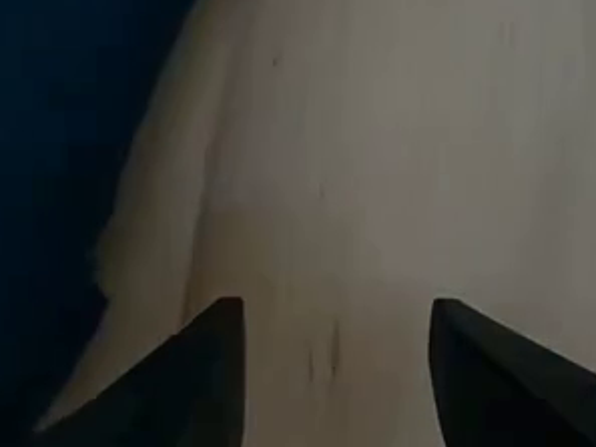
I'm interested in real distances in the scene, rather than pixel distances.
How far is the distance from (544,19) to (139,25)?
0.09m

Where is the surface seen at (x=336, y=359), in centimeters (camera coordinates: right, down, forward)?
(0.8, 2.9, 13.7)

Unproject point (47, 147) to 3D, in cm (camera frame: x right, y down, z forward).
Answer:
(-5.2, -1.6, 13.4)

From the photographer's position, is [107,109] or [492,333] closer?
[492,333]

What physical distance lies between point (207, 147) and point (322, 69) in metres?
0.03

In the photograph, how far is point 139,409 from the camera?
0.222 ft

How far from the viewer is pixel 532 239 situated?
0.14m

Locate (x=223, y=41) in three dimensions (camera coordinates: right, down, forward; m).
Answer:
(-0.016, -0.040, 0.141)

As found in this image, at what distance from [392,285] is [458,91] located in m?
0.05

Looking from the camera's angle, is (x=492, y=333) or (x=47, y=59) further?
(x=47, y=59)

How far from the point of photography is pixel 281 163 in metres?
0.14

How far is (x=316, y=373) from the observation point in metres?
0.14

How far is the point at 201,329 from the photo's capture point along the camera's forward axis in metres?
0.09

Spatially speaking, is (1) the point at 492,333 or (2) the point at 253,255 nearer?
(1) the point at 492,333

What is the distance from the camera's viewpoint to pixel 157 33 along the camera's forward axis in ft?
0.46

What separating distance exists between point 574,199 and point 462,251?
2.9 centimetres

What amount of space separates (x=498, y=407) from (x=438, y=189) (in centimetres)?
7.0

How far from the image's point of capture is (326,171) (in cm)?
14.0

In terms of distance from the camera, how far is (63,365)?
13.1 centimetres

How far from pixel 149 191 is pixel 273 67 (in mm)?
38

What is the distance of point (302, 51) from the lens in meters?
0.14
